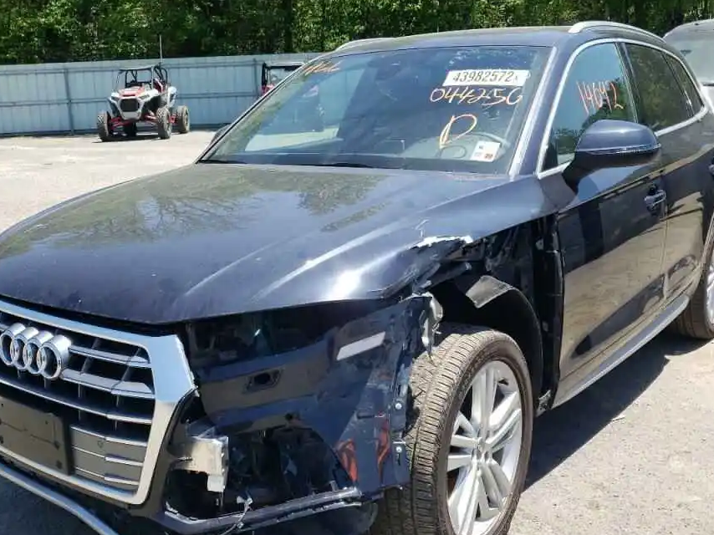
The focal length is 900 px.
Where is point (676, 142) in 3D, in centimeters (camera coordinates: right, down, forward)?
(165, -64, 476)

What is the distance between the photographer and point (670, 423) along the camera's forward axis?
14.7ft

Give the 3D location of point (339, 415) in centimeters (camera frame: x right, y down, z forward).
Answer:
(-5, 42, 255)

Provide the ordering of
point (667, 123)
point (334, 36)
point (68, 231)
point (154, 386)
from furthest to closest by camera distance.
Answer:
point (334, 36), point (667, 123), point (68, 231), point (154, 386)

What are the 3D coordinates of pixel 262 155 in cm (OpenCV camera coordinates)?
(-44, -51, 415)

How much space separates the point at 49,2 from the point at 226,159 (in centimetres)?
3479

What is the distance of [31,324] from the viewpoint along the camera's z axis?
2755mm

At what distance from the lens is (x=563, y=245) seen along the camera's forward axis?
349 centimetres

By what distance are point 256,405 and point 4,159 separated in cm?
1857

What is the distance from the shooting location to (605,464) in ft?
13.2

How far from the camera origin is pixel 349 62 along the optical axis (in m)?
4.44

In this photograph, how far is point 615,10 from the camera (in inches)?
1147

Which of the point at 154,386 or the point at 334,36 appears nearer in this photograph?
the point at 154,386

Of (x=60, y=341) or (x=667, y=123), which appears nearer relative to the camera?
(x=60, y=341)

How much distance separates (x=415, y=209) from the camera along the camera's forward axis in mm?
3043

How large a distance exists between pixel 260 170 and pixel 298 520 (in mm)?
1699

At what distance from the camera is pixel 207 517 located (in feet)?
8.31

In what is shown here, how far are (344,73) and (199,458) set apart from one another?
244cm

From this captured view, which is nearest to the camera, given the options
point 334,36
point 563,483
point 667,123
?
point 563,483

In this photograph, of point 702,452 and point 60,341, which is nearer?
point 60,341

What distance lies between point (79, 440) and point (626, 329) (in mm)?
2604

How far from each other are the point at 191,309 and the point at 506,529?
1.51 meters

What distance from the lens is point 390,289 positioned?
2.65 meters
